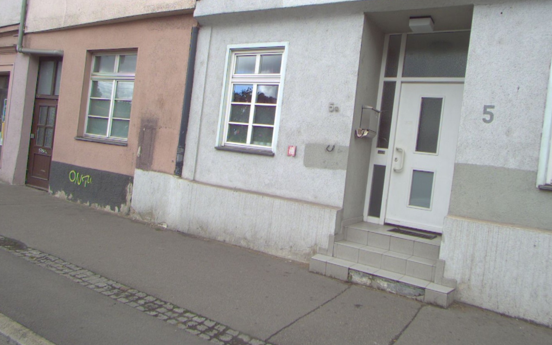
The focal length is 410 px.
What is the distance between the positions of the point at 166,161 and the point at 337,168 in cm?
327

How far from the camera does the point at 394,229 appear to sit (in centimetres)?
610

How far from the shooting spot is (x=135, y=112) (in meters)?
7.83

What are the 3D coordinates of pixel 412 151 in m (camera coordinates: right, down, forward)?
(2.03, -0.30, 6.09)

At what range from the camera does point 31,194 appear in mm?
9017

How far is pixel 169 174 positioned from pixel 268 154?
6.79 ft

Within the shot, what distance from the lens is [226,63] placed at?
6.83 meters

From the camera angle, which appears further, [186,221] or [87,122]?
[87,122]

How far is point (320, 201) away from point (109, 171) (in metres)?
4.54

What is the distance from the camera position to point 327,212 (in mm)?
5572

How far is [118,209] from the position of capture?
7966 mm

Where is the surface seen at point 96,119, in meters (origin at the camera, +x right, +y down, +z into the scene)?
(-3.84, -1.09, 8.79)

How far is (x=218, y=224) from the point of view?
6.57m

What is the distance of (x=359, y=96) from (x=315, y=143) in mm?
891

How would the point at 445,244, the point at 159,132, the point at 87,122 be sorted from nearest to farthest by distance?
the point at 445,244
the point at 159,132
the point at 87,122

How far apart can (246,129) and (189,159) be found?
3.72 feet

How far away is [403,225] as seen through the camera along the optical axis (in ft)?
20.0

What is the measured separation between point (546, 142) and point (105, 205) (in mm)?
7375

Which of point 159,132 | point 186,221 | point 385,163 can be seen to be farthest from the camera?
point 159,132

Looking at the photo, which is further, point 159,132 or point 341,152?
point 159,132

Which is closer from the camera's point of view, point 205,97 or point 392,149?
point 205,97

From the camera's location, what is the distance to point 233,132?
7.13 metres

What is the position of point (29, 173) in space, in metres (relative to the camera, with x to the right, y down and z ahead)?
(-5.98, 0.01, 9.99)
